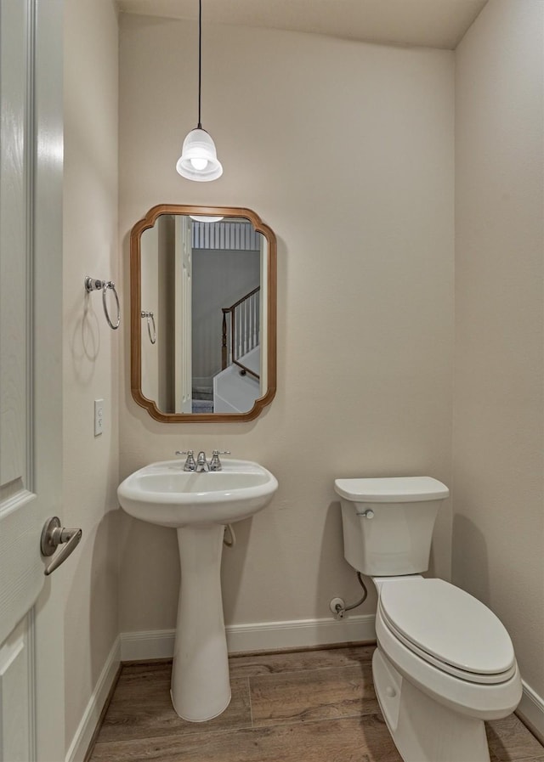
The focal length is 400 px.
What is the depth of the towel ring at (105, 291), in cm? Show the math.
Edge pixels: (86, 276), (119, 325)
True size: about 19.8 cm
Size in the image = sqrt((119 - 86)^2 + (325 - 276)^2) = 59 px
Depth = focal length * true size / size in the image = 400 * 19.8 / 59 = 134.2 cm
